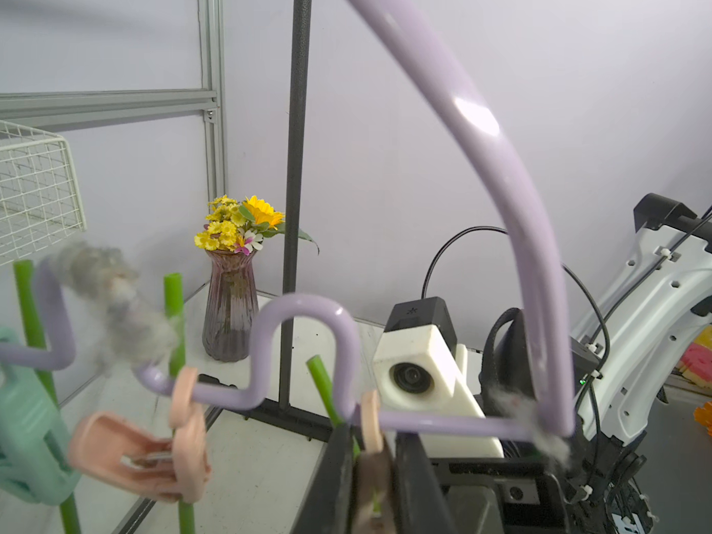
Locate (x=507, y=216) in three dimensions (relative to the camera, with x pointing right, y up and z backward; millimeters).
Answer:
(27, 9, -59)

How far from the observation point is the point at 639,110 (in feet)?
1.788

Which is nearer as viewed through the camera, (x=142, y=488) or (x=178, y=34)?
(x=142, y=488)

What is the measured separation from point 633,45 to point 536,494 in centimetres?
66.5

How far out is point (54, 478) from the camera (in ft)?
0.416

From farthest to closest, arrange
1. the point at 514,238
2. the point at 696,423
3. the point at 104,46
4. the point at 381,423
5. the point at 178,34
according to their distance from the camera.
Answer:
the point at 696,423, the point at 178,34, the point at 104,46, the point at 381,423, the point at 514,238

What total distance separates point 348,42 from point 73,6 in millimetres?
392

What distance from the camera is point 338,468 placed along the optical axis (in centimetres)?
7.1

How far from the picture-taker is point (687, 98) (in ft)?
1.713

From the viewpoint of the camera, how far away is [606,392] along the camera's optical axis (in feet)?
0.967

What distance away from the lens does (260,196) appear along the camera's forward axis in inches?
31.36

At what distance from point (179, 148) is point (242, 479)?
548 mm

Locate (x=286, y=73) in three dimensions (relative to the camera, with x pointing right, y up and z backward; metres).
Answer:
(-0.135, 0.357, -0.668)

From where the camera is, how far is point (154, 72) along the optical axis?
578 mm

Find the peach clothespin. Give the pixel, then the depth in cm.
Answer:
(373, 468), 7.9 cm

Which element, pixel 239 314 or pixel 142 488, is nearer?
pixel 142 488

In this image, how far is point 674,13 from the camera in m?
0.483

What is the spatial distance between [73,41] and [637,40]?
818 millimetres
